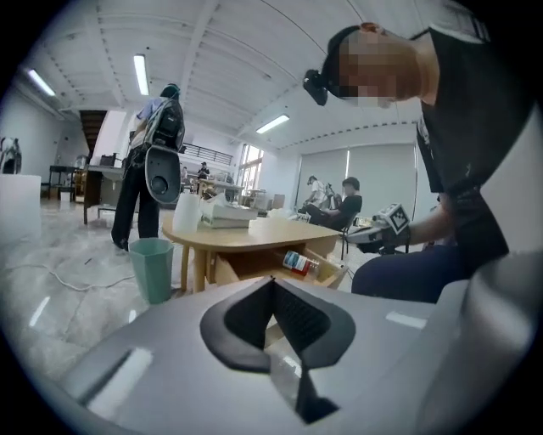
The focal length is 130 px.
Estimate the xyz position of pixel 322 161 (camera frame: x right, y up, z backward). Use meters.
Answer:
(1.714, 1.782, -3.860)

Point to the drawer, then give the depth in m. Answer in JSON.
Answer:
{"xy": [327, 273], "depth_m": 0.416}

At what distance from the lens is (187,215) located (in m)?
0.308

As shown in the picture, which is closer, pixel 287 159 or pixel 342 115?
pixel 342 115

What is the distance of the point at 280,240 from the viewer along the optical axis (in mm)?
412

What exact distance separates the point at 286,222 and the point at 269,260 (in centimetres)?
47.5

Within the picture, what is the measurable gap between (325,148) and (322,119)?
3.386ft

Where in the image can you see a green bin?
[152,268]

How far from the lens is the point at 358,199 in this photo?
1.505 meters

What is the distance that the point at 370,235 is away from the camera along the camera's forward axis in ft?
1.013

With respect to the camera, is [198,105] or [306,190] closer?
[198,105]

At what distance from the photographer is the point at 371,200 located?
276.5cm

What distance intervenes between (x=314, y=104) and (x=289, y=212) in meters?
2.935

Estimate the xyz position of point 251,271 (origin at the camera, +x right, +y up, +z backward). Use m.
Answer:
(-0.060, -0.177, -0.380)

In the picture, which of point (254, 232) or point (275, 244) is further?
point (254, 232)

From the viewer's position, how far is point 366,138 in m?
2.623

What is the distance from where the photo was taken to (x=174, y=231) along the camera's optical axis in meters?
0.292

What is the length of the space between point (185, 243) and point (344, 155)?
4.273m

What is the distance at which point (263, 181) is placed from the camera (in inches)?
231.86
